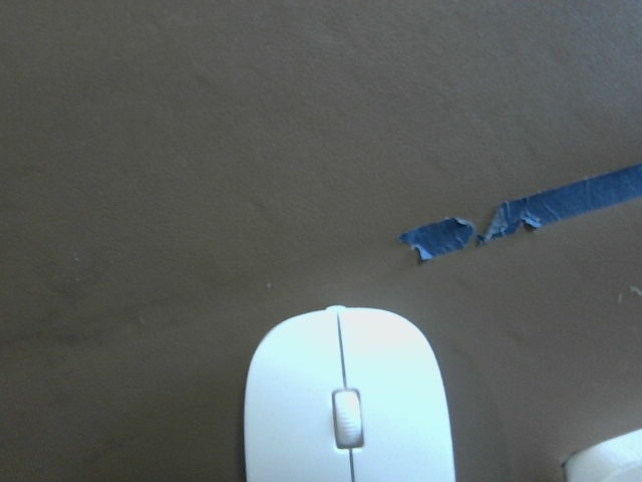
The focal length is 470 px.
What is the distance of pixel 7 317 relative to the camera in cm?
13.8

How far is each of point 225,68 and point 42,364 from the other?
10.3cm

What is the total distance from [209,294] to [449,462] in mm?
82

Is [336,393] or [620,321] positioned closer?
[336,393]

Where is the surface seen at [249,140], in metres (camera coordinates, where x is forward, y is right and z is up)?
(0.134, -0.021, 0.030)

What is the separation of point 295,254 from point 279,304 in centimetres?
1.6

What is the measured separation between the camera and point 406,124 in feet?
0.446

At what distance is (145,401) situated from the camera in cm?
14.3

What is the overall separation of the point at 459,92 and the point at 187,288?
9.8 centimetres

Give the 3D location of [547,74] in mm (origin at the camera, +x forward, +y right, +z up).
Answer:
(136, 66, 49)

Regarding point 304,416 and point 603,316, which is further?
point 603,316

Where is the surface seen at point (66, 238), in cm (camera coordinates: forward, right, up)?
(13.6, -7.4, 0.2)

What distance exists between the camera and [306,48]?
0.432 ft

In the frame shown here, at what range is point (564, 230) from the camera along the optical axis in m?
0.142

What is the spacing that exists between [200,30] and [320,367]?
0.098m

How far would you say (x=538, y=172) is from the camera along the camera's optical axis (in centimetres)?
13.9

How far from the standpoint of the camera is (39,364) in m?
0.140

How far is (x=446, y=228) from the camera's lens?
0.140 meters

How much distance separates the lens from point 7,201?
0.438 feet

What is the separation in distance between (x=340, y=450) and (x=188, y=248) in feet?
0.231
